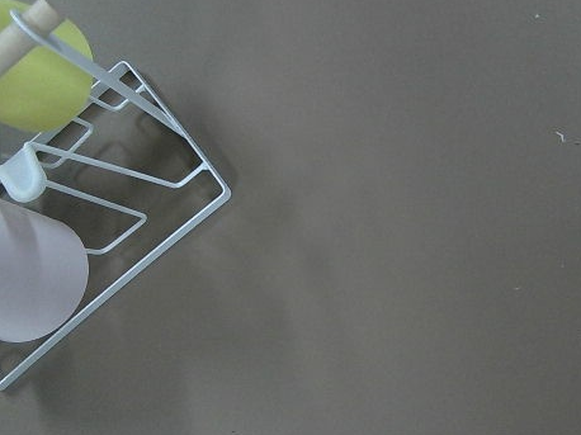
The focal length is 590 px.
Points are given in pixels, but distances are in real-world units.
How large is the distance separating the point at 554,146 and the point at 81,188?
0.340 m

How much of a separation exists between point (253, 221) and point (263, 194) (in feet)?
0.067

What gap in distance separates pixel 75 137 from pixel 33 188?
190 mm

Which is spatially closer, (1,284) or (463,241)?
(1,284)

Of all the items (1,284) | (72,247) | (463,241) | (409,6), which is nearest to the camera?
(1,284)

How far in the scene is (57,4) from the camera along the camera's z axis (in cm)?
47.9

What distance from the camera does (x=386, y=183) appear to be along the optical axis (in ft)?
1.331

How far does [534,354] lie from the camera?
0.371 metres

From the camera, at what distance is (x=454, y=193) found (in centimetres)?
39.5

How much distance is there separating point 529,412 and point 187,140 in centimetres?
29.9

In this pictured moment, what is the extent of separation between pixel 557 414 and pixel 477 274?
0.327ft

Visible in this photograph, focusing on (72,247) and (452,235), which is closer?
(72,247)

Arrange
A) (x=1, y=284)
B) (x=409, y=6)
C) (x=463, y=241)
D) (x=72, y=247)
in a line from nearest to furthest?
1. (x=1, y=284)
2. (x=72, y=247)
3. (x=463, y=241)
4. (x=409, y=6)

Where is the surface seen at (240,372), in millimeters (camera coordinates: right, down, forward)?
(-34, 107, 409)

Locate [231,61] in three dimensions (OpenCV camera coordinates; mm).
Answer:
(-44, -116, 442)

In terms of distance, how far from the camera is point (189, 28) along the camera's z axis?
452 mm

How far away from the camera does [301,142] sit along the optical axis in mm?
422

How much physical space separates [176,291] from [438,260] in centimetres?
18.5

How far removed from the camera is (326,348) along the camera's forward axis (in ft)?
1.310

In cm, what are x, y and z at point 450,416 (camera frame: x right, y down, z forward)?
(10.4, 12.9, 37.7)

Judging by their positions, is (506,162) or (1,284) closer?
(1,284)

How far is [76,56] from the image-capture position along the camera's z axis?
0.312 metres

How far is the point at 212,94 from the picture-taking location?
0.441 m
